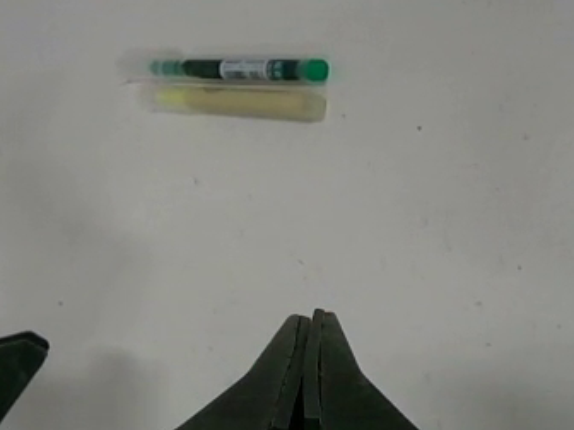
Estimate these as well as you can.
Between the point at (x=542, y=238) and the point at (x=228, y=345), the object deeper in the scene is the point at (x=228, y=345).
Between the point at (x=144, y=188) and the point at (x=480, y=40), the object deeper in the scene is the point at (x=144, y=188).
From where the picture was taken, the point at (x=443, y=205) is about 257 mm away.
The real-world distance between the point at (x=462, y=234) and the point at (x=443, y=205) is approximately 14 mm.
